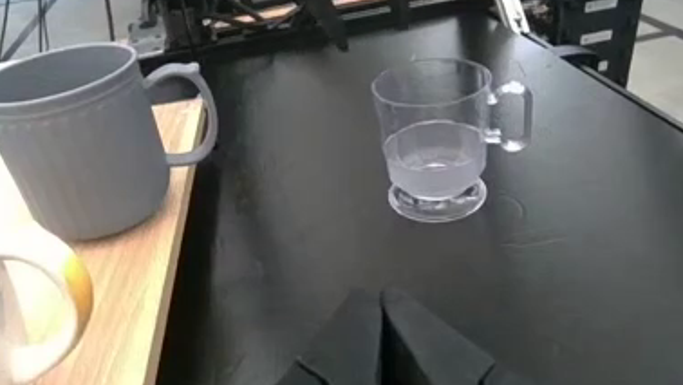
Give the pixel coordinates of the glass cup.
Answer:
(439, 140)

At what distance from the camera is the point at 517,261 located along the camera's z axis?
1.116 feet

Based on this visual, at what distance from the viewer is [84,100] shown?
0.291 meters

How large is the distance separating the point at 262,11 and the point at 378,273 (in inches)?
21.26

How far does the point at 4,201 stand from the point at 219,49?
1.283ft

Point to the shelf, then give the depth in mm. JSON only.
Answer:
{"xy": [168, 284], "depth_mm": 311}

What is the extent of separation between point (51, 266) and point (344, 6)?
65.2cm

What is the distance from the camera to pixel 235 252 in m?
0.376

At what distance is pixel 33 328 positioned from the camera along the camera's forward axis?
0.227 metres

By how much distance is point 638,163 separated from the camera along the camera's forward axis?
410mm

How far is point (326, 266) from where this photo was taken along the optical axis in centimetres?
35.4

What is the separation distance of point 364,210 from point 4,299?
0.777ft

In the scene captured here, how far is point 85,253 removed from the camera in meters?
0.325

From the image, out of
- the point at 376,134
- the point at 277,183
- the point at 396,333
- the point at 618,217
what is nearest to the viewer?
the point at 396,333

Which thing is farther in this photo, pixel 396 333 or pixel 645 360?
pixel 645 360

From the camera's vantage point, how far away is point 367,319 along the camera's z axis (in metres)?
0.090

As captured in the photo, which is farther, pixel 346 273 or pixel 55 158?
pixel 346 273

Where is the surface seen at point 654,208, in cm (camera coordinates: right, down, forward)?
(19.5, 1.0, 36.7)

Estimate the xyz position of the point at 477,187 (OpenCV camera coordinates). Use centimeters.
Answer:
(9.2, -0.3, 40.2)
